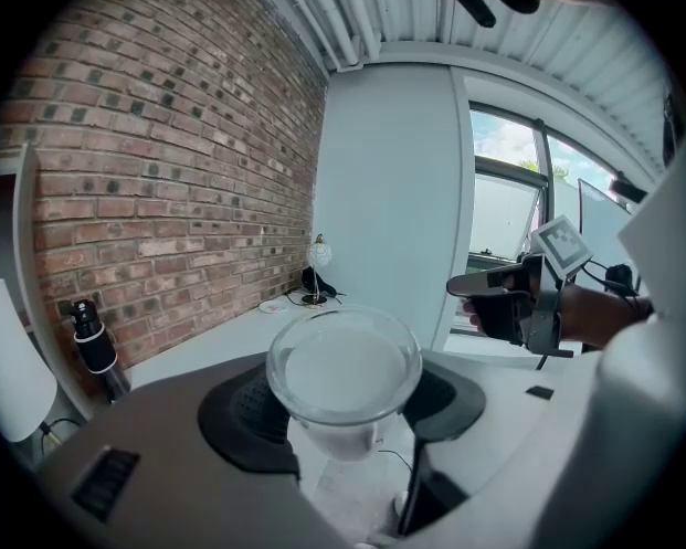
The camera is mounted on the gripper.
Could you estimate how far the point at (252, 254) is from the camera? 753 millimeters.
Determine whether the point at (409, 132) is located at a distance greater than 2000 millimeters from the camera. No.
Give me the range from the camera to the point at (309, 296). 999 millimeters.
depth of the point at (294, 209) 1011 millimeters.
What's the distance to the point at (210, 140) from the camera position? 403 millimeters.
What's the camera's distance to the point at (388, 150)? 1000 millimeters.
